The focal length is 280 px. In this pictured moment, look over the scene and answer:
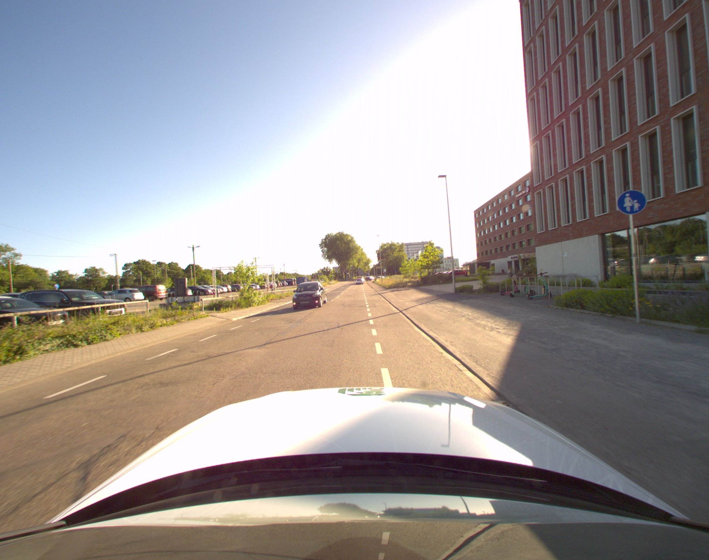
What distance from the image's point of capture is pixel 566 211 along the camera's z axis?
17679mm

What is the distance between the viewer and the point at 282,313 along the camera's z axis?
13.9 m

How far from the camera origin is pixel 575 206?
659 inches

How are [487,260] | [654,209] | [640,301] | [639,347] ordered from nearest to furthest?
[639,347]
[640,301]
[654,209]
[487,260]

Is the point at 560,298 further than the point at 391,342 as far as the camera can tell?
Yes

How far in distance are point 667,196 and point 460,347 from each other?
12756 millimetres

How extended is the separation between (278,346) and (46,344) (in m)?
6.46

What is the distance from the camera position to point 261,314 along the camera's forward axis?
574 inches

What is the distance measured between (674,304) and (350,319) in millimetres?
8444

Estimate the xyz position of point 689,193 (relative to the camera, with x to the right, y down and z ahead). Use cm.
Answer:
(1273, -324, 1068)

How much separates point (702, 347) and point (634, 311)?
309cm

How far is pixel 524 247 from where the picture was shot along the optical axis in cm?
6078

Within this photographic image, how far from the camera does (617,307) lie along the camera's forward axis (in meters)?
7.78

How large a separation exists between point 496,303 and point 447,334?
19.0ft

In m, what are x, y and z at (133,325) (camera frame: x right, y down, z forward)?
(-8.01, 1.65, 10.43)

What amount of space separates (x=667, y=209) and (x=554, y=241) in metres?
7.40

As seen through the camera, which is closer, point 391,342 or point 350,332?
point 391,342

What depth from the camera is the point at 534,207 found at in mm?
20805

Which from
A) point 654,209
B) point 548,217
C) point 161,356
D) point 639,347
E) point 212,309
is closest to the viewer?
point 639,347

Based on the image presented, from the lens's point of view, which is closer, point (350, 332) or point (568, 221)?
point (350, 332)

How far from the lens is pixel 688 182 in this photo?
1092cm

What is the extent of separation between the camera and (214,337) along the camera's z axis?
8.25 m

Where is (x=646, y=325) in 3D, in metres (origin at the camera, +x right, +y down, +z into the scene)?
(6.59, 1.01, 6.36)
